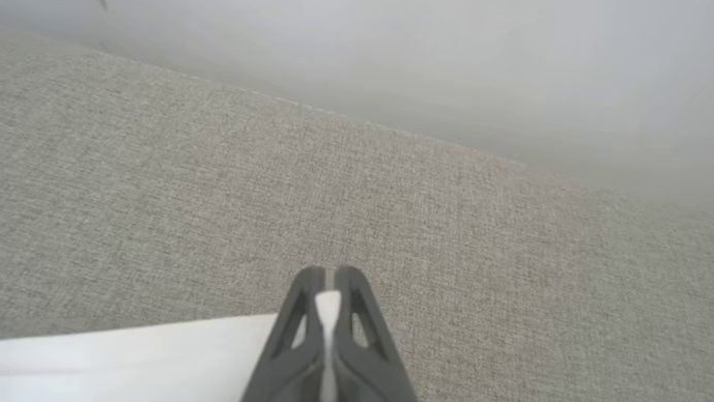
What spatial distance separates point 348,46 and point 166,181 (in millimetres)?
208

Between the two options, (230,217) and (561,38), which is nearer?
(230,217)

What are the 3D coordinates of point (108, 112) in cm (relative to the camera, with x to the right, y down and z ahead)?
(-9.7, -3.5, 19.8)

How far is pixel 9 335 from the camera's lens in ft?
0.444

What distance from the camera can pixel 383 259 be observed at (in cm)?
17.8

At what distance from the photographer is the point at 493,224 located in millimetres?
200

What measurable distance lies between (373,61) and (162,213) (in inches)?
8.89

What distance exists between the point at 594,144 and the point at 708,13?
0.365 ft

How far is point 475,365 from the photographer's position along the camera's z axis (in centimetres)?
16.0

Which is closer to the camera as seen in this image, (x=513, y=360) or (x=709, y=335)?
(x=513, y=360)

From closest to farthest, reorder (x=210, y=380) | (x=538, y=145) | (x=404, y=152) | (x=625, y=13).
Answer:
1. (x=210, y=380)
2. (x=404, y=152)
3. (x=625, y=13)
4. (x=538, y=145)

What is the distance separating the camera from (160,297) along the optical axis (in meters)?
0.152

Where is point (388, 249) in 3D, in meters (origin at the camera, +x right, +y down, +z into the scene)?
(0.011, 0.017, 0.181)

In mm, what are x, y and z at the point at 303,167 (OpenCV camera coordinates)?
(-21, -13, 199)

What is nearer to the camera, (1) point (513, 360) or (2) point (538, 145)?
(1) point (513, 360)

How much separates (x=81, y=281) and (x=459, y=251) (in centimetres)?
12.6

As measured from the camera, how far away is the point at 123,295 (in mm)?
150

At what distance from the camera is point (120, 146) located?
18.7 centimetres

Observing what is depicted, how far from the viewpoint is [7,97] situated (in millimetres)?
192

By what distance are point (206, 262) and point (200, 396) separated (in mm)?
45

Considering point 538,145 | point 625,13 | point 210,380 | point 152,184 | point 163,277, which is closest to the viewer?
point 210,380

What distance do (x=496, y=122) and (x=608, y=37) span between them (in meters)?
0.093

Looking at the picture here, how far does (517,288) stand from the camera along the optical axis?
182 mm
